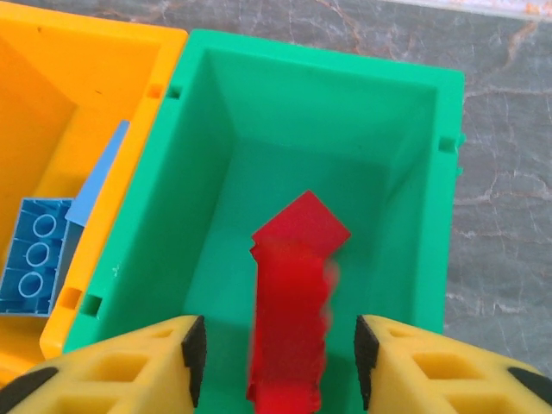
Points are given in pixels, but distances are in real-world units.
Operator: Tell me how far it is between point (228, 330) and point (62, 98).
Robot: Estimated: 0.186 metres.
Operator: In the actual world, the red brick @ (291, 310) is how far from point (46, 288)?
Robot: About 0.132 metres.
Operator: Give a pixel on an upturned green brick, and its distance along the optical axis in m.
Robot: I can't answer that: there isn't an upturned green brick in the photo.
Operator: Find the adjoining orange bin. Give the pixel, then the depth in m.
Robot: (112, 95), 0.207 metres
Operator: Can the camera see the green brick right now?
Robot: no
